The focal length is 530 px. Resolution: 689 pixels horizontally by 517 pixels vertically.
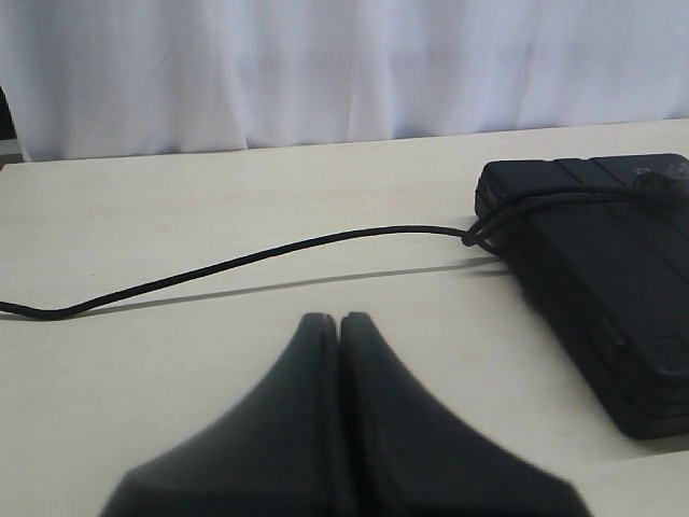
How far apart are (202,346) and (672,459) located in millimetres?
307

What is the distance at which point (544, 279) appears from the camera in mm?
403

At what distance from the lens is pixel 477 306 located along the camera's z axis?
426 mm

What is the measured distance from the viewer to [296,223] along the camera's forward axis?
52.4 cm

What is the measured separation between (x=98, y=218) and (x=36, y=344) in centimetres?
17.4

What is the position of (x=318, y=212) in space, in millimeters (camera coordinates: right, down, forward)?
(-25, -22, 543)

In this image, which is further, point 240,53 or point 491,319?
point 240,53

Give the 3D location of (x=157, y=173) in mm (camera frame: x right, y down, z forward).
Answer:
(-211, -69, 608)

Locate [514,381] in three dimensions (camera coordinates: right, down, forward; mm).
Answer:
(116, 100, 362)

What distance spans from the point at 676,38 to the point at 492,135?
0.930ft

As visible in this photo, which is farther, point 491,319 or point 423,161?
point 423,161

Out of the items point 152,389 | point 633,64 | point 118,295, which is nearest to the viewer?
point 152,389

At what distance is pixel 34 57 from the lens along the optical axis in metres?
0.56

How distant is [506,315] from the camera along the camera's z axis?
41.9cm

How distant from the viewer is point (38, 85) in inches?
22.80

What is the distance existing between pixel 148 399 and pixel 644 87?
0.76 m

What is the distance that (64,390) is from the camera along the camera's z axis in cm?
34.5

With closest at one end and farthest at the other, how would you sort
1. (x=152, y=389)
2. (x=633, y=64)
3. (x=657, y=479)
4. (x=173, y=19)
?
(x=657, y=479) < (x=152, y=389) < (x=173, y=19) < (x=633, y=64)

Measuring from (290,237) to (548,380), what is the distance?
0.26m

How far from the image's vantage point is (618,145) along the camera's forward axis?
28.08 inches

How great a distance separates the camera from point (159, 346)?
0.38m

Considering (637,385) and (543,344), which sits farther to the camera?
(543,344)

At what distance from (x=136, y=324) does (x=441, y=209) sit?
0.32 meters
